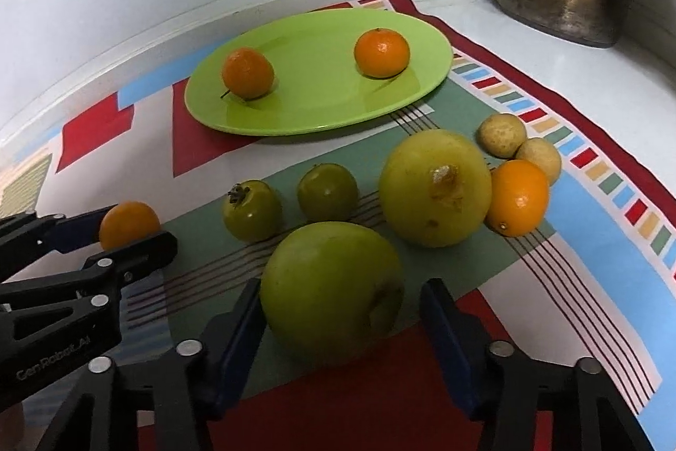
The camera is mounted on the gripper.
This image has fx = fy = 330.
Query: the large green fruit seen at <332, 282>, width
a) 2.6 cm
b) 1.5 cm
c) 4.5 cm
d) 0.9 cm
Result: c
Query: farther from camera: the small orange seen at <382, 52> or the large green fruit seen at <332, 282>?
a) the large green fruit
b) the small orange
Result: b
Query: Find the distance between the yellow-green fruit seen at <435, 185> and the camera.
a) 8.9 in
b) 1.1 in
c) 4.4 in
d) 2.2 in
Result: c
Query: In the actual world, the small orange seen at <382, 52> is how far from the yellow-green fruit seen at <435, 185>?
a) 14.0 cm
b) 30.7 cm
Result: a
